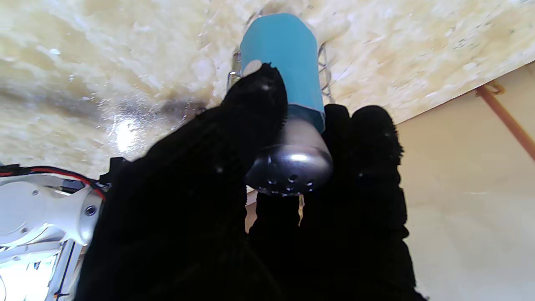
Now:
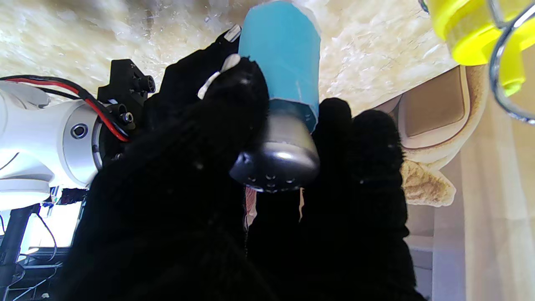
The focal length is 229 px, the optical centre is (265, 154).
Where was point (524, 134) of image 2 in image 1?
hidden
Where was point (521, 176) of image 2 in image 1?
hidden
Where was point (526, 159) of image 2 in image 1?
hidden
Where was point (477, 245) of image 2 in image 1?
hidden
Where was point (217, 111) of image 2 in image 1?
on the gripper
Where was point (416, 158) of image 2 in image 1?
hidden
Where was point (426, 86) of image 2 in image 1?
hidden
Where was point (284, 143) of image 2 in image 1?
moved
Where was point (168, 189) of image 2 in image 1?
on the gripper
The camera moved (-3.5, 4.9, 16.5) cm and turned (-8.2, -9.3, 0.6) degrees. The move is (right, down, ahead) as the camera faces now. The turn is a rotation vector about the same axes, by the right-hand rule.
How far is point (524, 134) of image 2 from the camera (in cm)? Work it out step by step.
In image 1: hidden, so can't triangulate
Estimated depth ≈ 24.5 cm
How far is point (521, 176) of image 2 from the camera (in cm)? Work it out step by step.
In image 1: hidden, so can't triangulate
Estimated depth ≈ 23.9 cm
